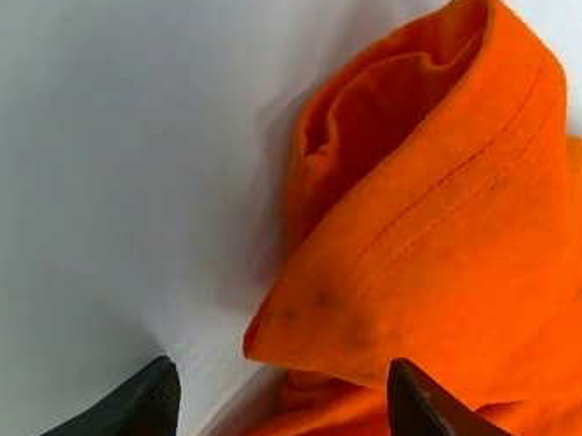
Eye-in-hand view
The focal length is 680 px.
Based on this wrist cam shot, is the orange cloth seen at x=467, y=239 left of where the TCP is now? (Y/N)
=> N
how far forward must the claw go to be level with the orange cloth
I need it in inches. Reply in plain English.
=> Along the tool axis, the orange cloth sits beyond the tool tip by 0.6 inches.
